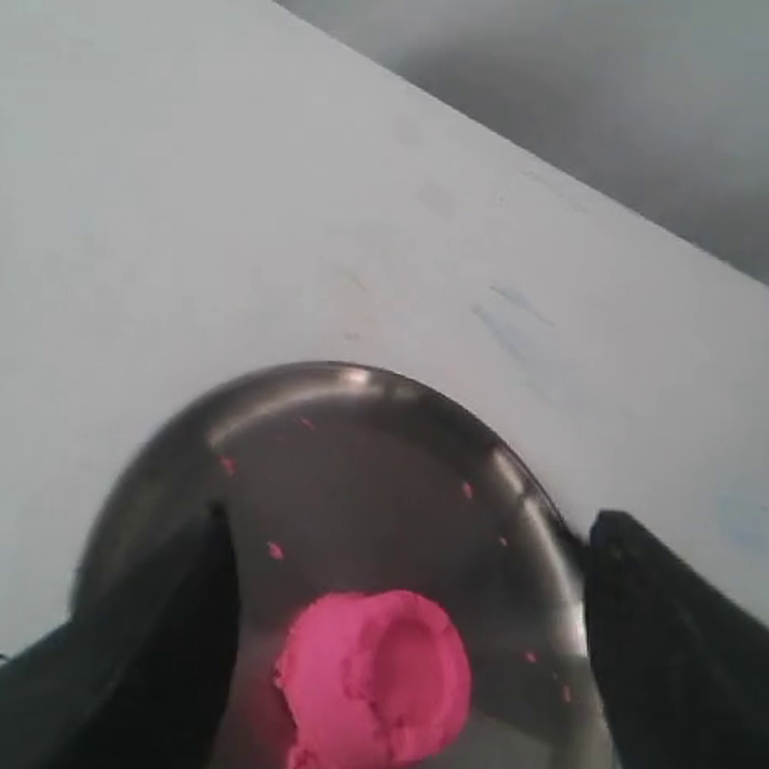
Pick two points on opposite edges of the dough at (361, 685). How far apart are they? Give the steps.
Real size ≈ 7.7 cm
Endpoints: (277, 688), (472, 682)
Size in the image = √((472 − 277)² + (688 − 682)²) = 195 px
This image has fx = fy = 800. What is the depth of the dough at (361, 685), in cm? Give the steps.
Distance = focal length × real size / size in the image = 800 × 7.7 / 195 = 31.6 cm
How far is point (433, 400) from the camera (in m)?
0.430
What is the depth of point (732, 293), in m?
0.765
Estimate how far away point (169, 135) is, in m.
0.446
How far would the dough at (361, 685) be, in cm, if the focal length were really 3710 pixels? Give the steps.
Distance = focal length × real size / size in the image = 3710 × 7.7 / 195 = 146.5 cm
